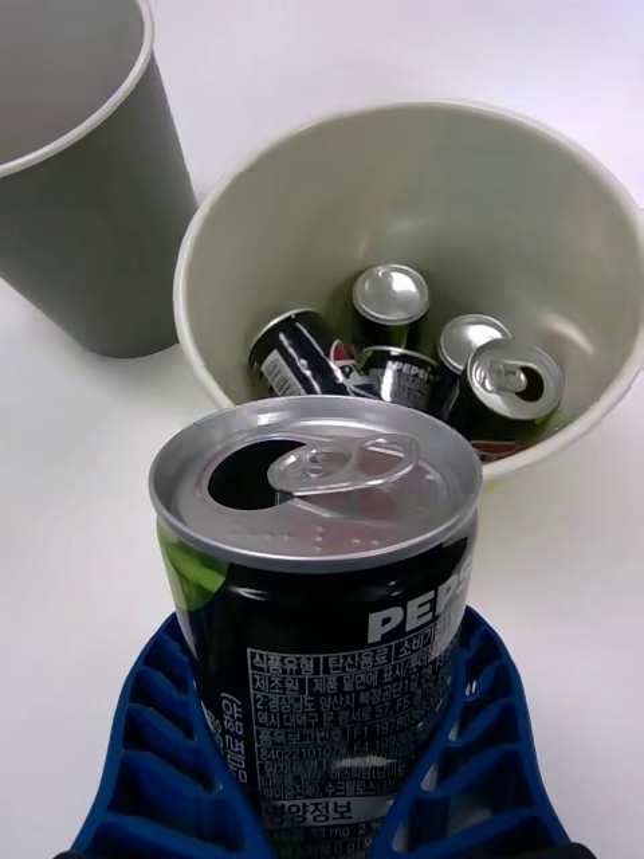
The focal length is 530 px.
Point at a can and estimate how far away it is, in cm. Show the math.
Position in the image: (294, 353)
Edge pixels: (250, 351), (353, 353)
Span in the image = √((353 − 250)² + (353 − 351)²) = 103 px
Real span ≈ 6.0 cm
Depth = focal length × real span / span in the image = 530 × 6.0 / 103 = 30.9 cm
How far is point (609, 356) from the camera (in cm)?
24.0
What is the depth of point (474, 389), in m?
0.28
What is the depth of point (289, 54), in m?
0.64
